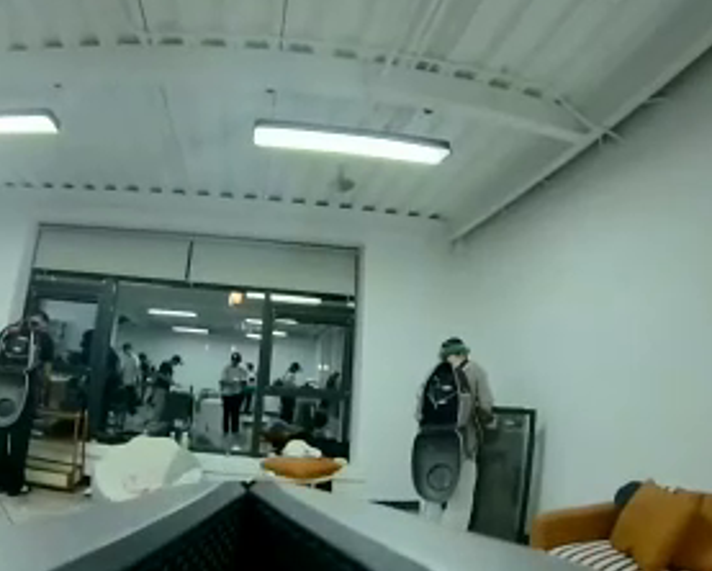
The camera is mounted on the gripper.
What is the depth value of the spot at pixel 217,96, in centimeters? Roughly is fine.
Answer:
210 centimeters
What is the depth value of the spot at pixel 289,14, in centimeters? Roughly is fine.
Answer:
160 centimeters
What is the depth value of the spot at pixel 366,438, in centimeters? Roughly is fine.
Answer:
339 centimeters
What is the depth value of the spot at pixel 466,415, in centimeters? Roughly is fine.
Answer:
239 centimeters
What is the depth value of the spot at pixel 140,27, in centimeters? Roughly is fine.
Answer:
153 centimeters
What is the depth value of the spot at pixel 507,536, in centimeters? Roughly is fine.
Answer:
244 centimeters
